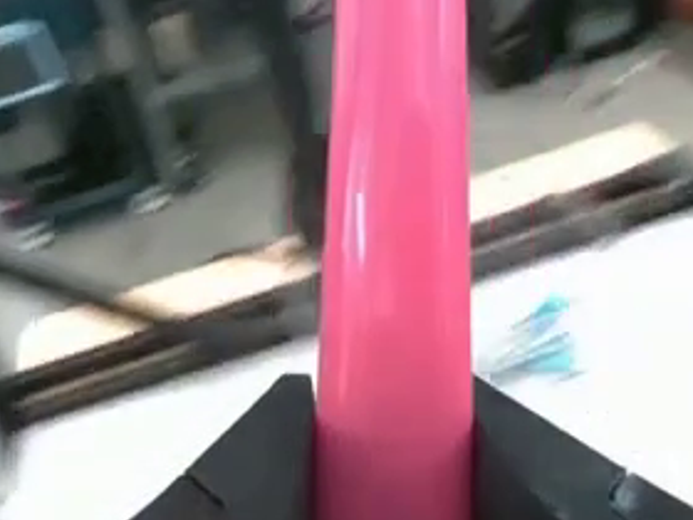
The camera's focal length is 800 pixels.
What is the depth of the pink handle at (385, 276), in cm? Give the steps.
Physical size ≈ 1.6 cm
Edges: (322, 276), (469, 276)
Size in pixels = 469 - 322 = 147 px
Distance = focal length * physical size / size in pixels = 800 * 1.6 / 147 = 8.7 cm
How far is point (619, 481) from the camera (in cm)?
7.2
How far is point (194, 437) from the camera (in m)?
0.707
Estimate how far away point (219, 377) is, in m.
0.764
